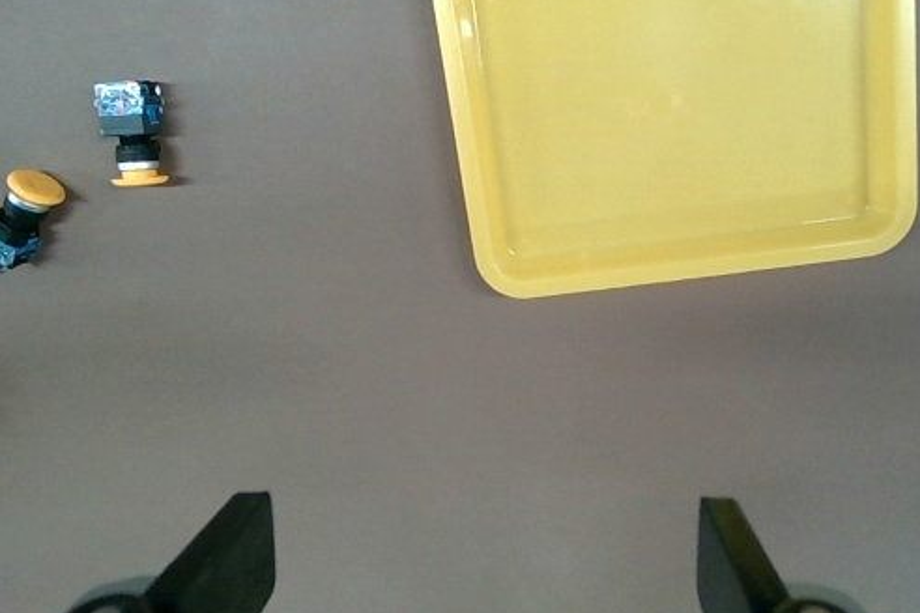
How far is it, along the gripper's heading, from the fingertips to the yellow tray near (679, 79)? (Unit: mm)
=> 396
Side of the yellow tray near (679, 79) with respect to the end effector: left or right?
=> right
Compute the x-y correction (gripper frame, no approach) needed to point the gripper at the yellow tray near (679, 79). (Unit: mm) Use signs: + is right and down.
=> [118, -142]
